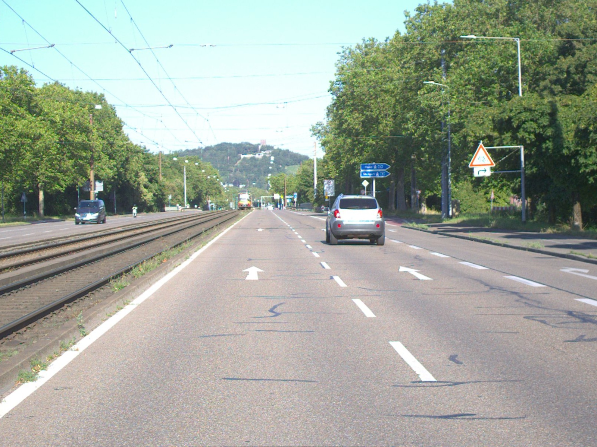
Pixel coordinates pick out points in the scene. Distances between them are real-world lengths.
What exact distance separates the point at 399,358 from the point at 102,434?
4608 mm

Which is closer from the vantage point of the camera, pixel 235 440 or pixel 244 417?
pixel 235 440

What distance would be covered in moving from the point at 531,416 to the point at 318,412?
1.51 metres

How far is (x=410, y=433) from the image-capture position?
27.7 feet

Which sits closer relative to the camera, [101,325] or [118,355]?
[118,355]

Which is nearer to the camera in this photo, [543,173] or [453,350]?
[453,350]

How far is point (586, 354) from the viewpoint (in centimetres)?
1268

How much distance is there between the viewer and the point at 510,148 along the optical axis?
58.7 m

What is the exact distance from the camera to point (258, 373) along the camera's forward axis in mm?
11234

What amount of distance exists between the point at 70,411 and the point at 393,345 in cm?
507

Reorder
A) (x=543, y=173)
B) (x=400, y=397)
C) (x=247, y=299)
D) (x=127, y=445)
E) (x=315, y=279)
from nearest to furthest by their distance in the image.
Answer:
(x=127, y=445)
(x=400, y=397)
(x=247, y=299)
(x=315, y=279)
(x=543, y=173)

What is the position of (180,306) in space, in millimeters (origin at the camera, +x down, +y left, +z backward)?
(1169, 1672, -18140)

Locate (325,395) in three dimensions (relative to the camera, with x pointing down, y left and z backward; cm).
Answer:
(136, -22, -1013)

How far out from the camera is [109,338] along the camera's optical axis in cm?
1412

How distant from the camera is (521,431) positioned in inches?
336

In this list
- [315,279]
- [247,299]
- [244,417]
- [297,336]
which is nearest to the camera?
[244,417]

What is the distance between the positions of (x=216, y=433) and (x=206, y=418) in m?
0.61

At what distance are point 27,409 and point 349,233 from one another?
108 feet

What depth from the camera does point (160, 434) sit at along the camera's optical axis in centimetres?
833

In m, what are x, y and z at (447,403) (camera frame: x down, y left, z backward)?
(1.36, -1.13, -9.75)

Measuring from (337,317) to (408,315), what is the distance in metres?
1.00

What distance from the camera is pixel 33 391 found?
10123mm

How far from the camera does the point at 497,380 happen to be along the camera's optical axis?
11.0m
